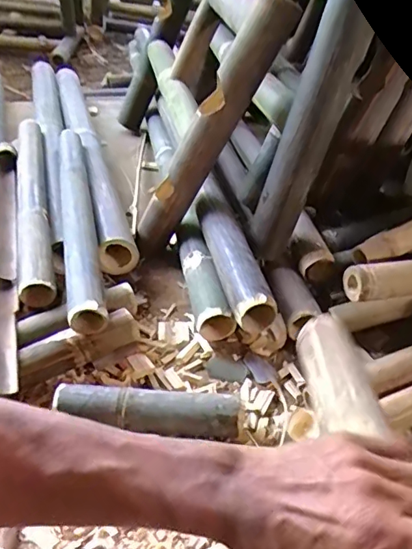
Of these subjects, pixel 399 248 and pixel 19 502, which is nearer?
pixel 19 502

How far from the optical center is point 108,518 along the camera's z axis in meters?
0.303

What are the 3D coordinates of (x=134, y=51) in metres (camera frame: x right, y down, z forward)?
(-0.249, -0.775, 1.822)

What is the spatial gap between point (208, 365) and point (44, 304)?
0.891 ft

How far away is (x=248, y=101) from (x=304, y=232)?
0.810 ft

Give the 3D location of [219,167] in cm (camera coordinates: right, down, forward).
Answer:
(3.2, -25.0, 121.0)

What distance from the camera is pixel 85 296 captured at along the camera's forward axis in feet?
2.385

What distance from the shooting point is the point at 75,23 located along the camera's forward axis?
2.434 m

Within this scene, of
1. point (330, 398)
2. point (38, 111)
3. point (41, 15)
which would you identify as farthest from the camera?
point (41, 15)

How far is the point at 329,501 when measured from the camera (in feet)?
0.918

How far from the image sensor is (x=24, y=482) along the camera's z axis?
28.5 centimetres

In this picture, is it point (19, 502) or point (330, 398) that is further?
point (330, 398)

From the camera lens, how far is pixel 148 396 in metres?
0.678

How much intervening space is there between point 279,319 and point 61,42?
7.100 feet

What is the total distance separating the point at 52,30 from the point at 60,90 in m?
1.076

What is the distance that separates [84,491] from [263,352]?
56.1 cm

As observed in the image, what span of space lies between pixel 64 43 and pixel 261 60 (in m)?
1.998

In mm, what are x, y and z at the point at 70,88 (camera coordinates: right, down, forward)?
(-413, -568, 1595)

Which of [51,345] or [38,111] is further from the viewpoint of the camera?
[38,111]

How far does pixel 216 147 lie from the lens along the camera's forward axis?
86.6 cm

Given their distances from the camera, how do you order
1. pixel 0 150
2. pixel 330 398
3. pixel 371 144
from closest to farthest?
pixel 330 398, pixel 371 144, pixel 0 150

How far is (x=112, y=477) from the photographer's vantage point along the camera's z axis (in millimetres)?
296

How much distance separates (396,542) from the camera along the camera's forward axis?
25.5 cm
